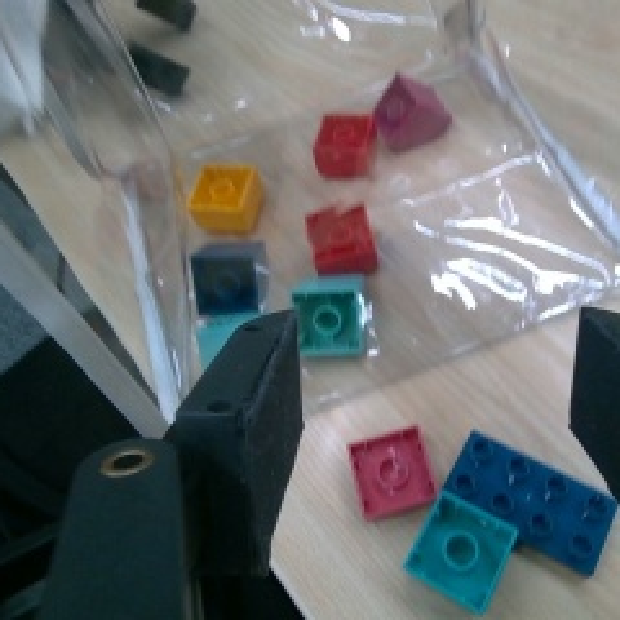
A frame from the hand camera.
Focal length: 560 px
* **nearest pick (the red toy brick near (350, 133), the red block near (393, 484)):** red block
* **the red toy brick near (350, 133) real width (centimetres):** 3.4
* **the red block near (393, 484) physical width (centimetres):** 3.0
